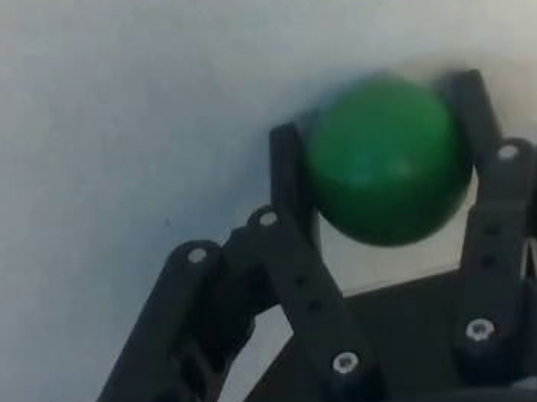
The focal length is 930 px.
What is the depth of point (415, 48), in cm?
24.3
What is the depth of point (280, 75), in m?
0.247
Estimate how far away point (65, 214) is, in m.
0.277
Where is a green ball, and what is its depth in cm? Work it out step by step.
Pixel: (386, 147)
Edges: (320, 209), (453, 120)
Apparent size = √((453 - 320)² + (209 - 120)²) = 160 px
Actual size ≈ 4.0 cm
Distance from the camera = focal length · actual size / apparent size = 930 · 4.0 / 160 = 23.2 cm
